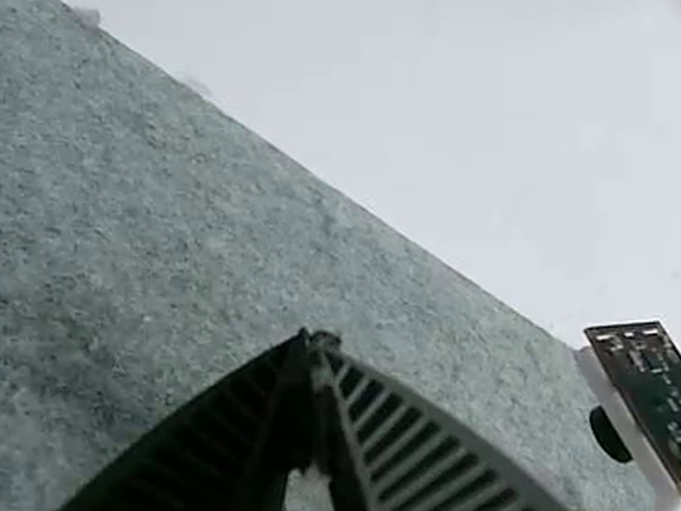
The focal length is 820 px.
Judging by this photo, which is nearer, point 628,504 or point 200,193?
point 200,193

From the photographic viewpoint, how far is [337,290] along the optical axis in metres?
0.400

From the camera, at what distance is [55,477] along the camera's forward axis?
230mm

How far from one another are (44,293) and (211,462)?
0.612ft

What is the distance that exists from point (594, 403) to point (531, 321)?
6.5 cm

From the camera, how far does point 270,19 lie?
0.419 m

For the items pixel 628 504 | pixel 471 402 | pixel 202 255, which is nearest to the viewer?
pixel 202 255

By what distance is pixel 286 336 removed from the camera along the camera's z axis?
347mm

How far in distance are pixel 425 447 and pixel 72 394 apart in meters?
0.174

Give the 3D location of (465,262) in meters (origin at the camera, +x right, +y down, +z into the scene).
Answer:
(0.078, 0.005, 0.514)

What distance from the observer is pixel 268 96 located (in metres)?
0.443

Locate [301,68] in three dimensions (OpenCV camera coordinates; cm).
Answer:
(-2.1, -9.9, 43.5)

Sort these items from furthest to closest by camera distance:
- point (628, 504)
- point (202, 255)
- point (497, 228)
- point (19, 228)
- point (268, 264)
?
point (497, 228), point (628, 504), point (268, 264), point (202, 255), point (19, 228)

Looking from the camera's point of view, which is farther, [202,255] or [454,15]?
[454,15]

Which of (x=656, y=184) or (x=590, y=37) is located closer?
(x=590, y=37)

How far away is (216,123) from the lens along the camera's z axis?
432 millimetres

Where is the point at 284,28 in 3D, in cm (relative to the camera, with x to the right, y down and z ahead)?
(-2.9, -11.6, 42.2)

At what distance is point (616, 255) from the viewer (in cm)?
51.8

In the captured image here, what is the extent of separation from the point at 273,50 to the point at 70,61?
0.103 m

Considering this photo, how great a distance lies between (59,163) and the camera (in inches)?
12.71

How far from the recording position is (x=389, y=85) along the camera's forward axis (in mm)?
442

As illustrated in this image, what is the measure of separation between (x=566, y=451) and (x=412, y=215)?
0.159 metres

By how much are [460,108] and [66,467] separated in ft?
0.969
